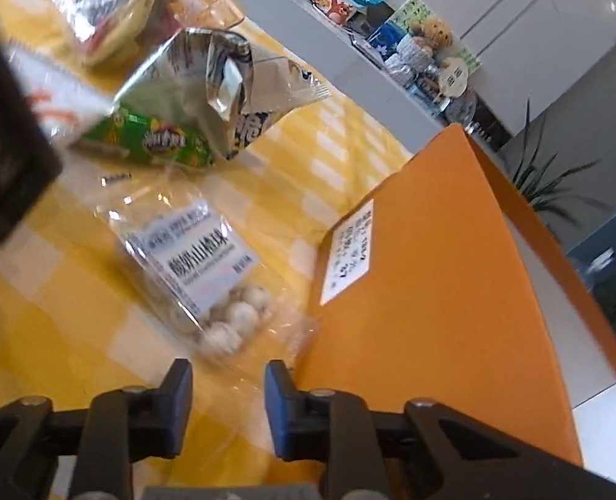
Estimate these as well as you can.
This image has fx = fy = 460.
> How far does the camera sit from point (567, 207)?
Approximately 7 feet
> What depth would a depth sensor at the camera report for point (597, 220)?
Approximately 7 feet
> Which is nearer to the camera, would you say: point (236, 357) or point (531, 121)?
Point (236, 357)
